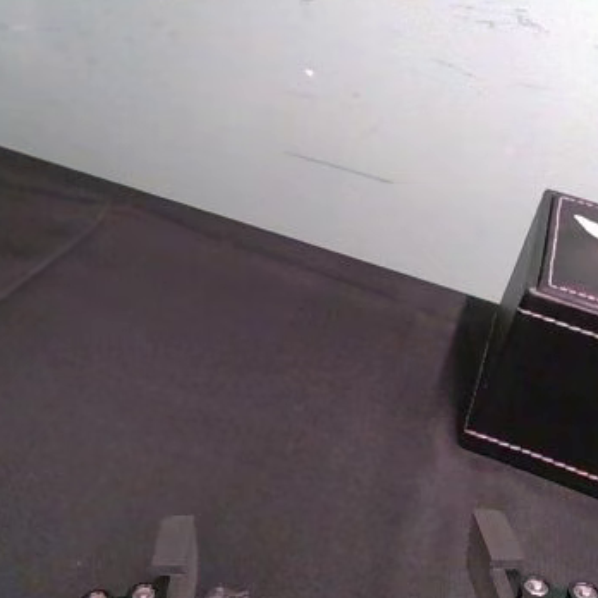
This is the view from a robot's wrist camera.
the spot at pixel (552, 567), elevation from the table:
0.0 cm
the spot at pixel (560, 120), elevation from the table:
6.0 cm
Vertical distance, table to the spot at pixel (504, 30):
12.3 cm
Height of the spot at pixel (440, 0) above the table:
13.5 cm
